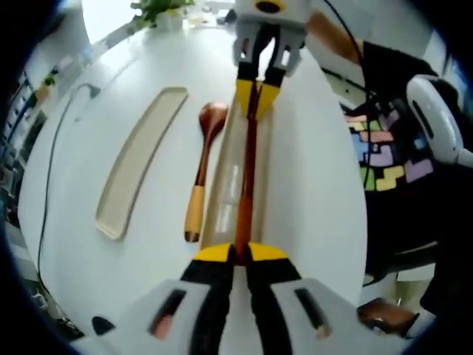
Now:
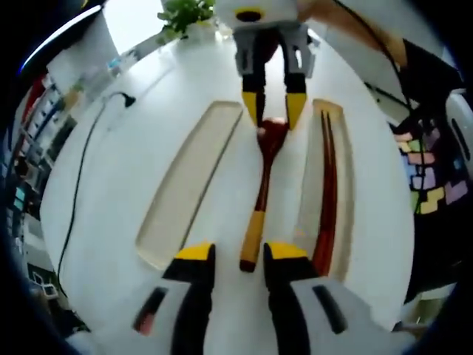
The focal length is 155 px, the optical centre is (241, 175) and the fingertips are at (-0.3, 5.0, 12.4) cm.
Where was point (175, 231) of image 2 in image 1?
[124, 204]
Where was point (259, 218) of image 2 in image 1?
[200, 193]
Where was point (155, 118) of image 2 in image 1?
[116, 107]
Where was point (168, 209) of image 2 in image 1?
[120, 185]
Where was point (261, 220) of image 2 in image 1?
[202, 194]
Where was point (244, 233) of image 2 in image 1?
[187, 206]
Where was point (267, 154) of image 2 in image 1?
[206, 134]
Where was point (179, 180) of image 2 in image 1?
[128, 159]
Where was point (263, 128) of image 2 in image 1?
[204, 110]
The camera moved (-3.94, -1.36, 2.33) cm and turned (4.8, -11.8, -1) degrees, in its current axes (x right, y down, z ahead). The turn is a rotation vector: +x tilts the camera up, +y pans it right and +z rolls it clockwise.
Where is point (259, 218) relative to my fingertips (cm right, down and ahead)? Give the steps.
Same point in image 1: (200, 193)
Lens distortion: too large to triangulate
Estimated depth ≈ 13.3 cm
Right of the camera = (x - centre x) · depth / focal length = (259 - 241) · 13.3 / 155 = 1.5 cm
Down from the camera = (y - centre y) · depth / focal length = (218 - 175) · 13.3 / 155 = 3.7 cm
Offset = (right, down, depth) - fingertips = (1.5, 3.7, 13.3) - (-0.3, 5.0, 12.4) = (1.8, -1.3, 0.9) cm
Between the fingers? maybe
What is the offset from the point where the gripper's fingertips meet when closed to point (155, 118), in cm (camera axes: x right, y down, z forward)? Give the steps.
Same point in image 1: (116, 107)
Lens distortion: too large to triangulate
Estimated depth ≈ 24.1 cm
Right of the camera ≈ -15.8 cm
Down from the camera ≈ -10.5 cm
Offset = (right, down, depth) - fingertips = (-15.8, -10.5, 24.1) - (-0.3, 5.0, 12.4) = (-15.5, -15.5, 11.7) cm
Between the fingers? no
